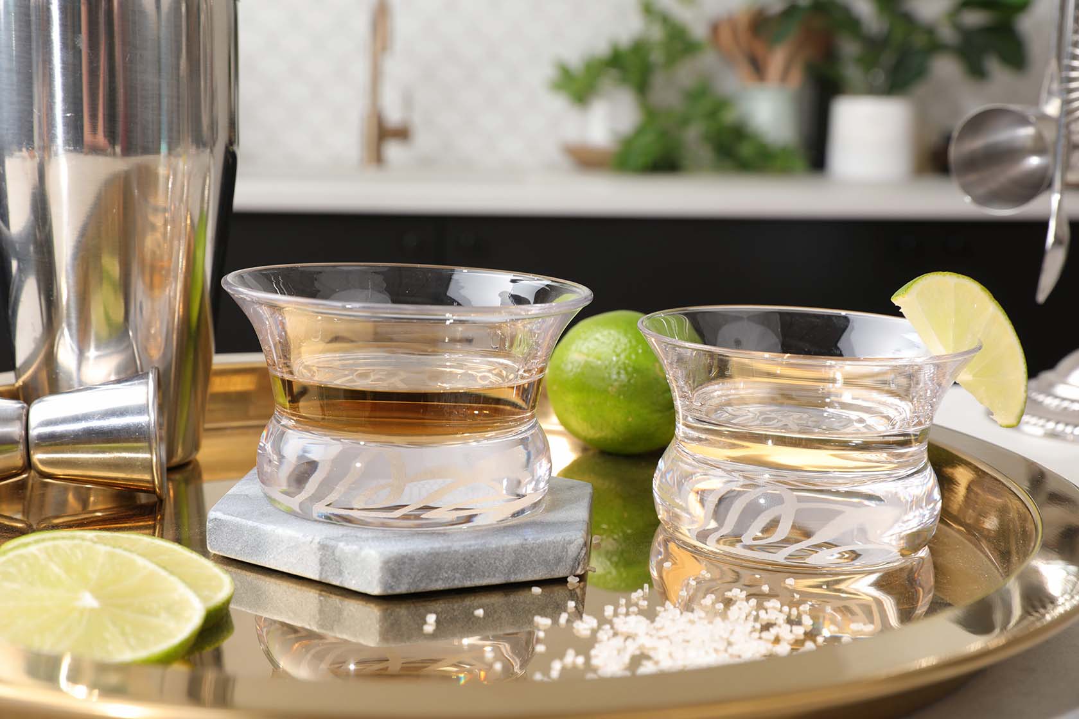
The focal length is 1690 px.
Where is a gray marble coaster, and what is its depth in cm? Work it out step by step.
Location: (407, 547)
Edges: (206, 541), (588, 547)
Span in pixels = √((588 − 206)² + (547 − 541)²) = 382 px
Real span ≈ 9.5 cm
Distance from the camera = focal length × real span / span in pixels = 1690 × 9.5 / 382 = 42.0 cm
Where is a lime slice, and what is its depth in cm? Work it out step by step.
Location: (961, 329)
Edges: (921, 276), (1024, 407)
Span in pixels = √((1024 − 921)² + (407 − 276)²) = 167 px
Real span ≈ 4.5 cm
Distance from the camera = focal length × real span / span in pixels = 1690 × 4.5 / 167 = 45.5 cm
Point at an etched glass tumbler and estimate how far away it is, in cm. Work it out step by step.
Location: (404, 390)
Edges: (271, 377), (536, 400)
Span in pixels = √((536 − 271)² + (400 − 377)²) = 266 px
Real span ≈ 6.7 cm
Distance from the camera = focal length × real span / span in pixels = 1690 × 6.7 / 266 = 42.6 cm
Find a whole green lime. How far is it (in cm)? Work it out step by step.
Location: (611, 386)
Edges: (579, 322), (643, 452)
Span in pixels = √((643 − 579)² + (452 − 322)²) = 145 px
Real span ≈ 4.5 cm
Distance from the camera = focal length × real span / span in pixels = 1690 × 4.5 / 145 = 52.4 cm
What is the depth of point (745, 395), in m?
0.434
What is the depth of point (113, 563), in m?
0.386
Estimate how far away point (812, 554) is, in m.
0.430
